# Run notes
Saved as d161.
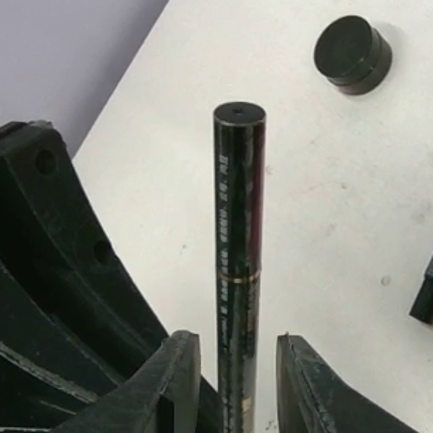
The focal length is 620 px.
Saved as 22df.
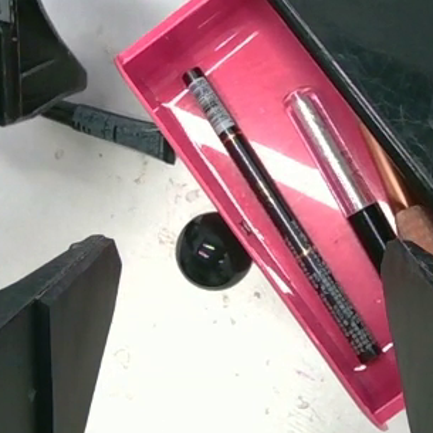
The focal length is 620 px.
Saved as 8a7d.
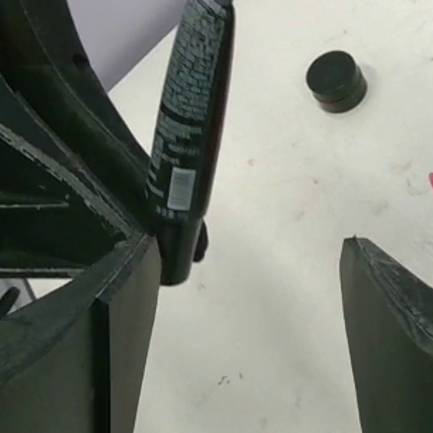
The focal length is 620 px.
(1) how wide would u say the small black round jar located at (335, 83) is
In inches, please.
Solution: About 1.8 inches.
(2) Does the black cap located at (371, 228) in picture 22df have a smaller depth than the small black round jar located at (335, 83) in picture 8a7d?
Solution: Yes.
